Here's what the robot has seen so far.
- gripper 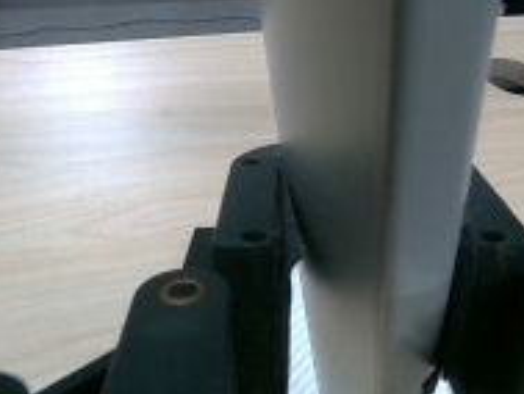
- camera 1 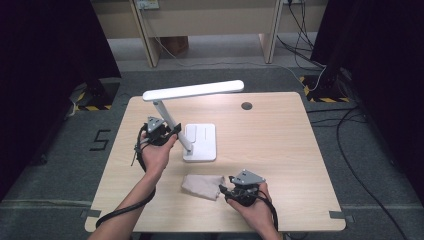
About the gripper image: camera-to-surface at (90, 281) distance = 0.273 meters
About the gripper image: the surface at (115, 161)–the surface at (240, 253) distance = 0.263 meters
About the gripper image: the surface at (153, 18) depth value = 1.749 meters
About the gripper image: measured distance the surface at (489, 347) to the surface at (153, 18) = 1.789 meters
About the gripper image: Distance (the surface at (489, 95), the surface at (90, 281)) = 0.292 meters
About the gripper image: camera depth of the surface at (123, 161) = 0.328 meters
